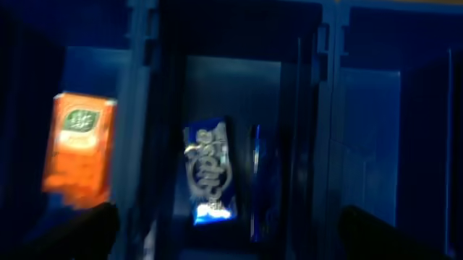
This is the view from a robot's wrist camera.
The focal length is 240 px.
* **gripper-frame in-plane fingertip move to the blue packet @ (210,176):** 16 mm left, 35 mm down
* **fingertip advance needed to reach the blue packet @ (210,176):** 61 mm
